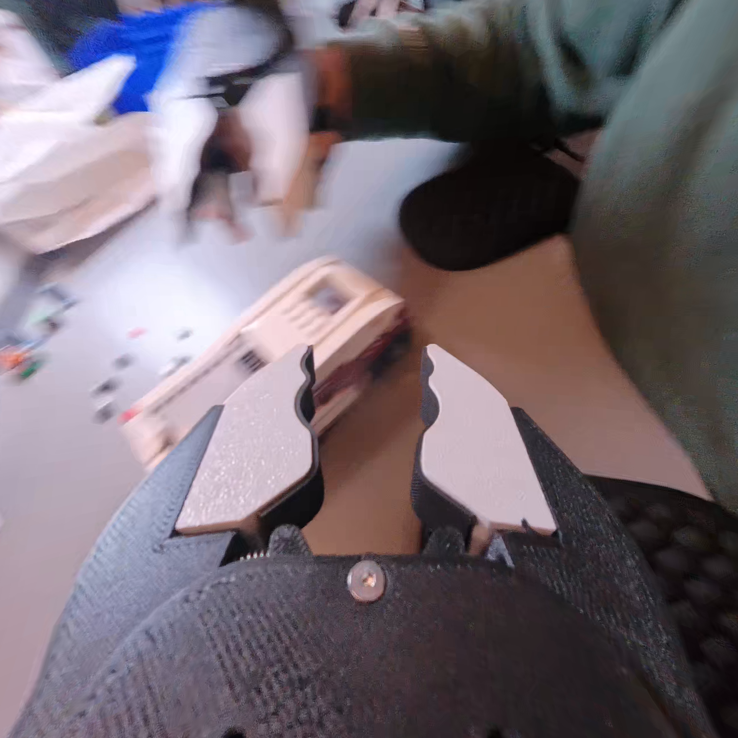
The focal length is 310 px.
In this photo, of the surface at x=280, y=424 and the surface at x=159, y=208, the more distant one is the surface at x=159, y=208.
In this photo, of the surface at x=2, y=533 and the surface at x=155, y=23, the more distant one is the surface at x=155, y=23.
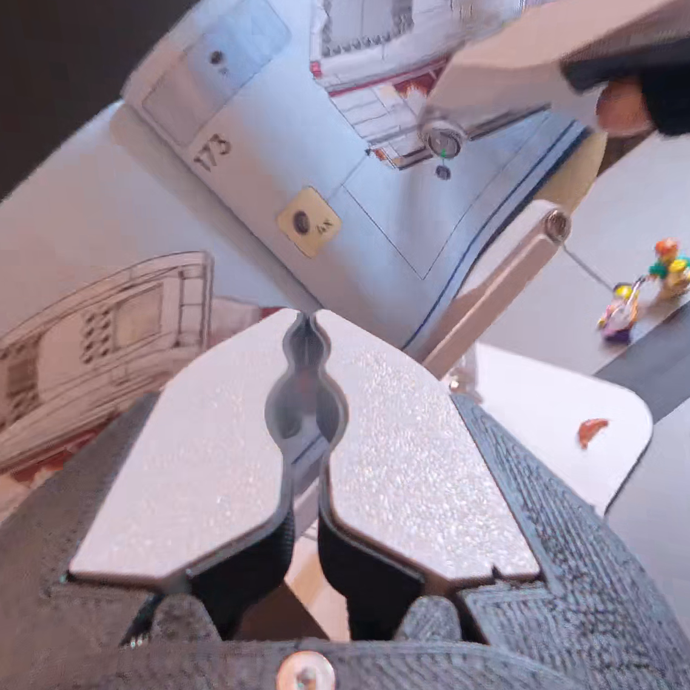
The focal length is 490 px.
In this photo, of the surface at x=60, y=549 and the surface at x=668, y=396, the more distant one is the surface at x=668, y=396.
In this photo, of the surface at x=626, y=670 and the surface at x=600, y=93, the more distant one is the surface at x=600, y=93.
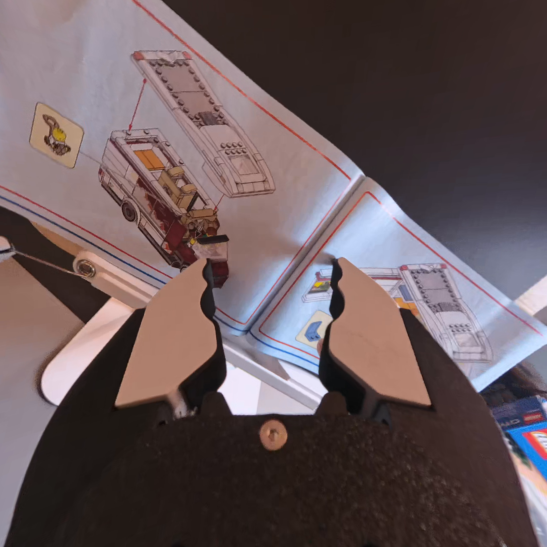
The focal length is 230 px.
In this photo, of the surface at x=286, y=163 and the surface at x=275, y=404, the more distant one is the surface at x=275, y=404.
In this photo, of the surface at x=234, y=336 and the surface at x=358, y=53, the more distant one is the surface at x=234, y=336.
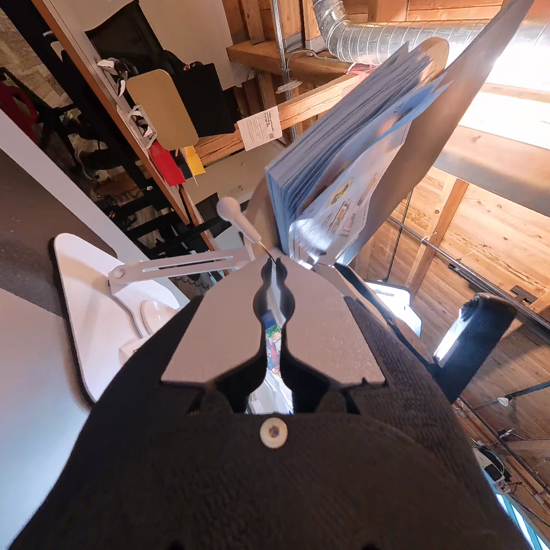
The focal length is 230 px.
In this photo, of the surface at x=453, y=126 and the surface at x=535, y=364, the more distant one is the surface at x=535, y=364.
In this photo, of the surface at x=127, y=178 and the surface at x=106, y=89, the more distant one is the surface at x=127, y=178.
